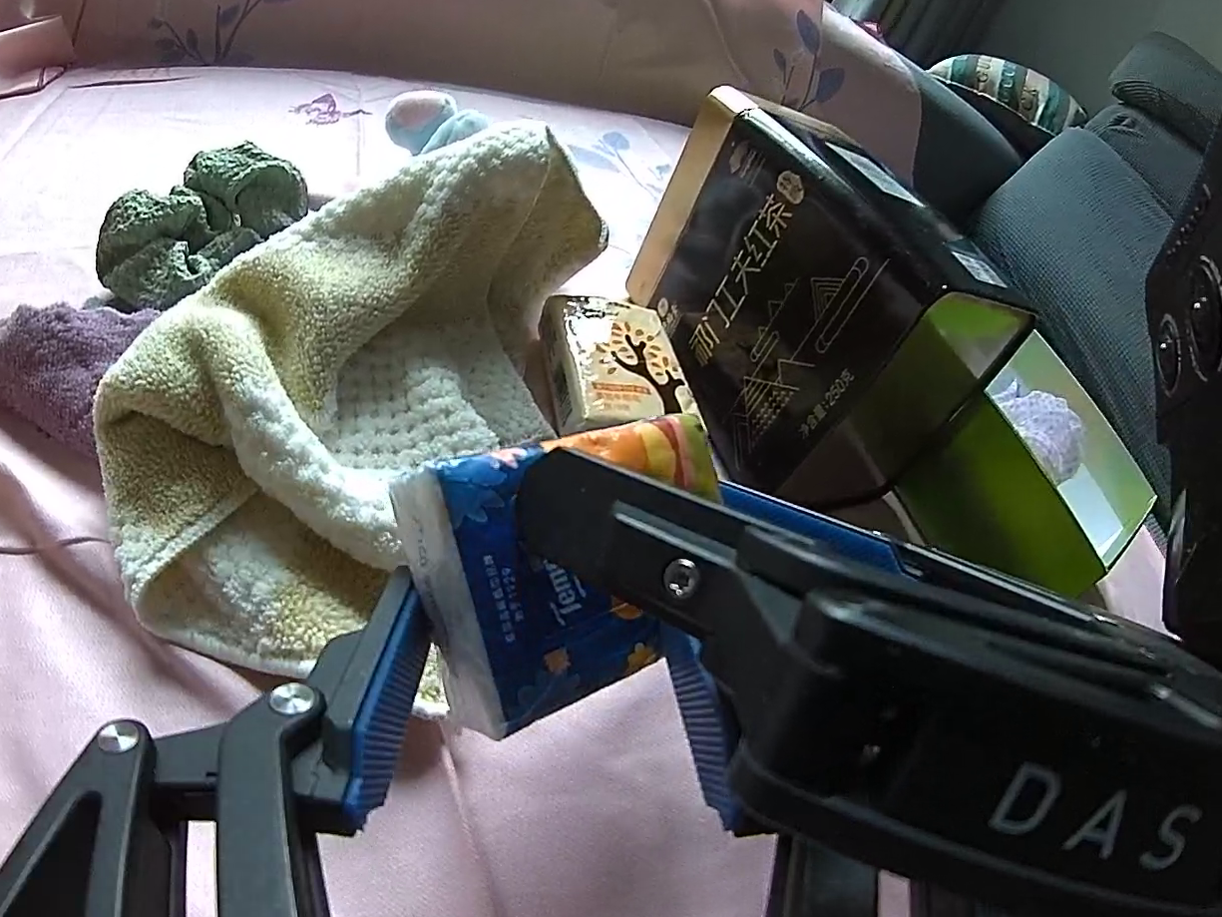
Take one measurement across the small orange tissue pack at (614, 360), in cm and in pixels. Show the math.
Real size ≈ 5.4 cm
Endpoints: (546, 367), (674, 354)
Size in pixels = √((674 − 546)² + (367 − 354)²) = 129 px
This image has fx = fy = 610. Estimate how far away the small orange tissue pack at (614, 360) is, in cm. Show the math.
Depth = focal length × real size / size in pixels = 610 × 5.4 / 129 = 25.5 cm
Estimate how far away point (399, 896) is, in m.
0.113
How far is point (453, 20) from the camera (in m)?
0.455
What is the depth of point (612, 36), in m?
0.514
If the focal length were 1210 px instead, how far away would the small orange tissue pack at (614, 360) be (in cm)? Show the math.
Depth = focal length × real size / size in pixels = 1210 × 5.4 / 129 = 50.7 cm
